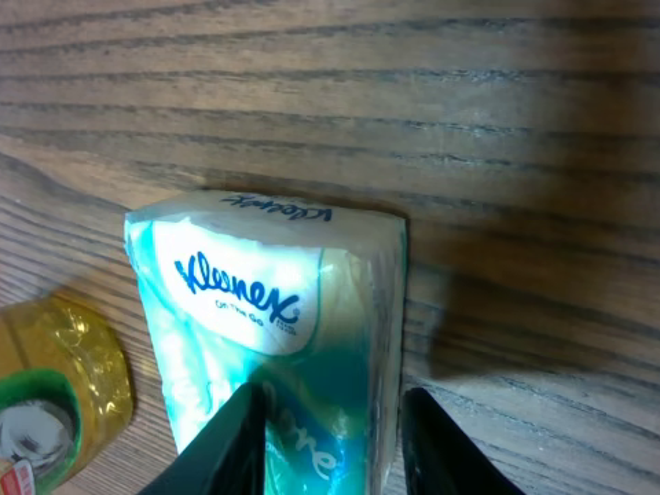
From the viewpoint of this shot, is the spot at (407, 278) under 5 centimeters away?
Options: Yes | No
No
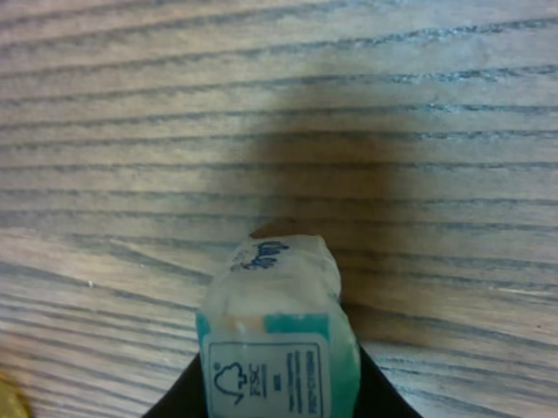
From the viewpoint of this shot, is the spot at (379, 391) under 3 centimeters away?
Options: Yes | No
No
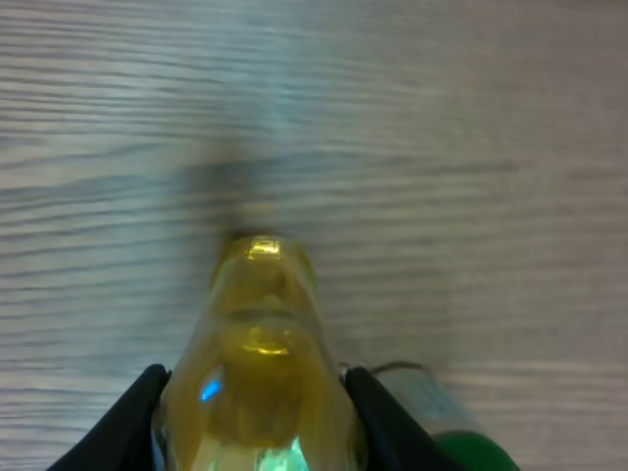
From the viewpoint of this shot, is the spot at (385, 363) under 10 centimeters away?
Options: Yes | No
No
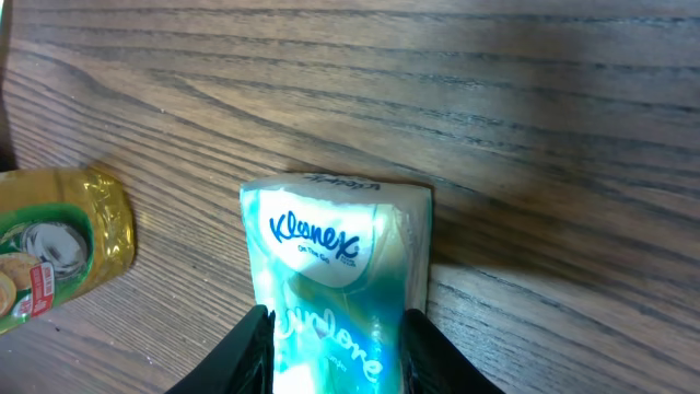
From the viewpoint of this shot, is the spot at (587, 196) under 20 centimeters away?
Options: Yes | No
Yes
